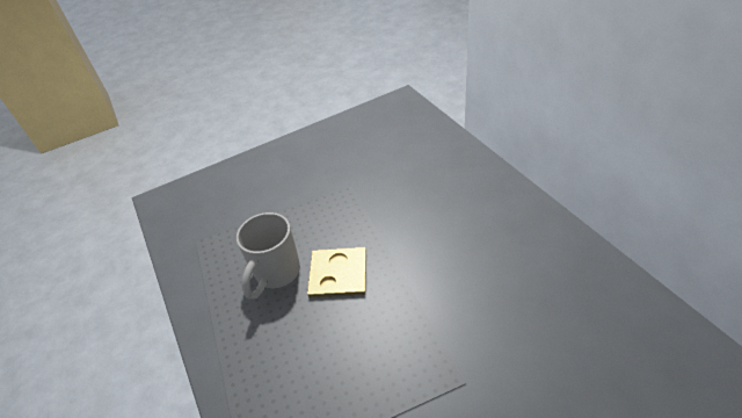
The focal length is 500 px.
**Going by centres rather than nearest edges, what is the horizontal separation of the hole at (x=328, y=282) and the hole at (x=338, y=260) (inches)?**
1.6 inches

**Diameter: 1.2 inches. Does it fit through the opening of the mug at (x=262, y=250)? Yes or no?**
yes

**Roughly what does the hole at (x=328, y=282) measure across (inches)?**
0.9 inches

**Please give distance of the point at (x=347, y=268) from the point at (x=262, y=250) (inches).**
5.2 inches

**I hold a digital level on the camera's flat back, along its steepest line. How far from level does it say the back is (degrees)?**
45°

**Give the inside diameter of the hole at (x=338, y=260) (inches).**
1.1 inches

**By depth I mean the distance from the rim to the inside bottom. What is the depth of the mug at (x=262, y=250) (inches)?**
3.2 inches

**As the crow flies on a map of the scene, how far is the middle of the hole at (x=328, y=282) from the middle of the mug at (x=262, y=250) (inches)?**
3.4 inches

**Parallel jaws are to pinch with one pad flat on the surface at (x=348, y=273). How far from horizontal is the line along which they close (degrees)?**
89°

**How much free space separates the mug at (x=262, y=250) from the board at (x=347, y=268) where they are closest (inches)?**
0.7 inches

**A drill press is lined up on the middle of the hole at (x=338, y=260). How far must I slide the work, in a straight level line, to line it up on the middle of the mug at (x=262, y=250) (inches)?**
3.6 inches

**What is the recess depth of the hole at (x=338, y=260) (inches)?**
0.2 inches

